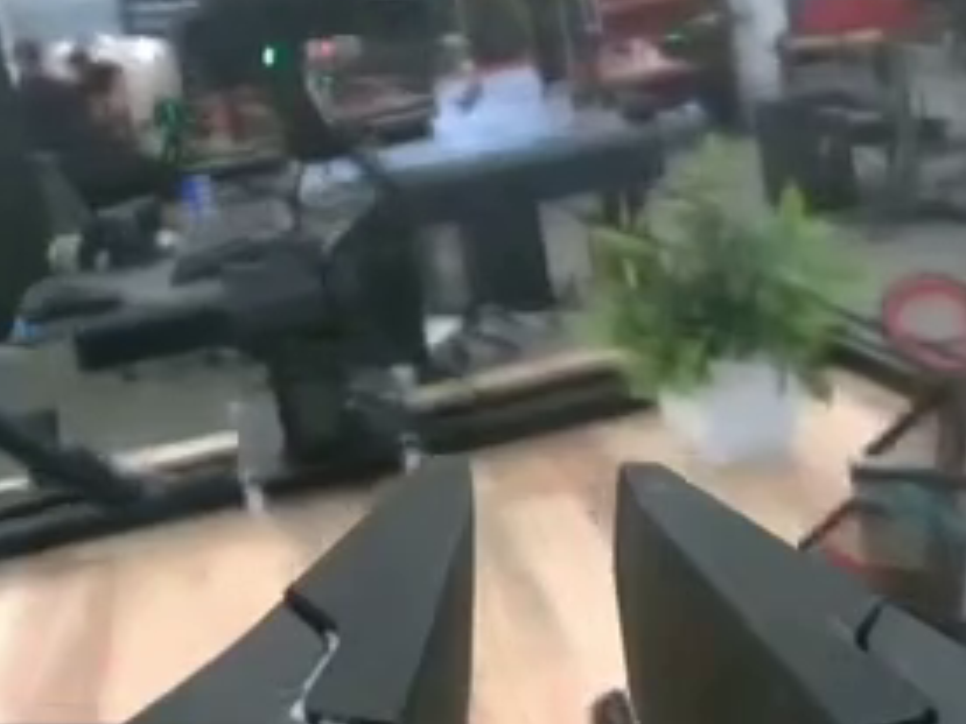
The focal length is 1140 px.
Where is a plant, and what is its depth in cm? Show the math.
Position in the image: (726, 267)
Endpoints: (593, 265), (852, 270)
Apparent size = √((852 - 593)² + (270 - 265)²) = 259 px
True size ≈ 14.4 cm
Distance = focal length × true size / apparent size = 1140 × 14.4 / 259 = 63.4 cm
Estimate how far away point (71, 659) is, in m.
0.59
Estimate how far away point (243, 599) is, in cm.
62.0
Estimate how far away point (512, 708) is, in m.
0.47
